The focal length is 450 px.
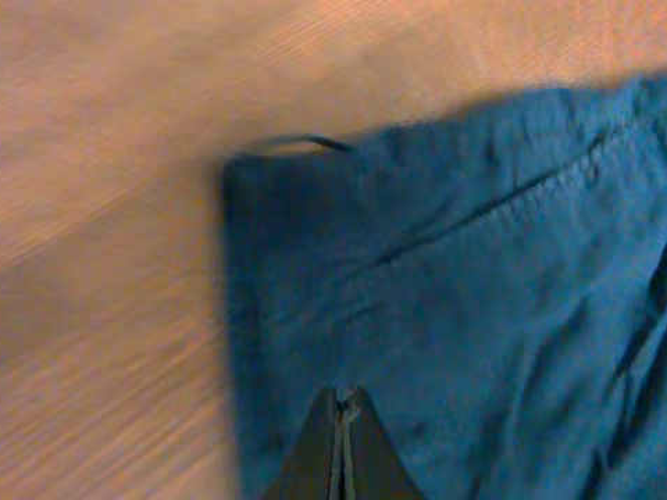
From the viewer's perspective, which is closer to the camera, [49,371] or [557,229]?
[49,371]

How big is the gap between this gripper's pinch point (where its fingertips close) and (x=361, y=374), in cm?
8.7

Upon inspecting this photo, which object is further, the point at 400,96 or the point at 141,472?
the point at 400,96

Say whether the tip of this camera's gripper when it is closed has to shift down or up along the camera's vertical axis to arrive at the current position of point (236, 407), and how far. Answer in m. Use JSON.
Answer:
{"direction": "down", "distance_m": 0.026}

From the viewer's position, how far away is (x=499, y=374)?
0.622 ft

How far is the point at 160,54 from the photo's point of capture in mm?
191

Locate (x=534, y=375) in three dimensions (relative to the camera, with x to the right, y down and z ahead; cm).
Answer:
(8.7, 5.5, 19.3)

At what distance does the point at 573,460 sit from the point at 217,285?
0.17m

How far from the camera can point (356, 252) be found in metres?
0.19

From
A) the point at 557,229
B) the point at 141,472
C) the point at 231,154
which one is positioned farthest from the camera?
the point at 557,229

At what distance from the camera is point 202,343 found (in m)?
0.17

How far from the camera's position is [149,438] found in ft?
0.54

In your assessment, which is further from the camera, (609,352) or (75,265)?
(609,352)

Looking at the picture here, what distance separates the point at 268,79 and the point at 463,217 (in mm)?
105

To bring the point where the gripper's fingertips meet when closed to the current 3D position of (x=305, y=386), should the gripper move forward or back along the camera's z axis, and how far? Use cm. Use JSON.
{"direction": "forward", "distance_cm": 8.1}

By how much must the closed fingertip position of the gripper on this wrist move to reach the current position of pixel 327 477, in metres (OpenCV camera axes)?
(-0.003, -0.003, -0.035)

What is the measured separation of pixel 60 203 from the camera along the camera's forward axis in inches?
6.81

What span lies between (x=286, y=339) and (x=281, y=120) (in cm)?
9.3

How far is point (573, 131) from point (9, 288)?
0.26 m

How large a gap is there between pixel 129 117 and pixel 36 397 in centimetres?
11.0

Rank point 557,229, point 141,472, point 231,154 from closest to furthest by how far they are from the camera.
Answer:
point 141,472
point 231,154
point 557,229

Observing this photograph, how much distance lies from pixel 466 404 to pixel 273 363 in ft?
0.27

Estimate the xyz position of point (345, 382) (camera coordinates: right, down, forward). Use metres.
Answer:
(0.005, 0.053, 0.179)

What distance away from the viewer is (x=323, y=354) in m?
0.18

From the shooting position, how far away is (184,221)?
180mm

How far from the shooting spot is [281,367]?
0.578 ft

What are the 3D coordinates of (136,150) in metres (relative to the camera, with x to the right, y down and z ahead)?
(-0.078, -0.040, 0.182)
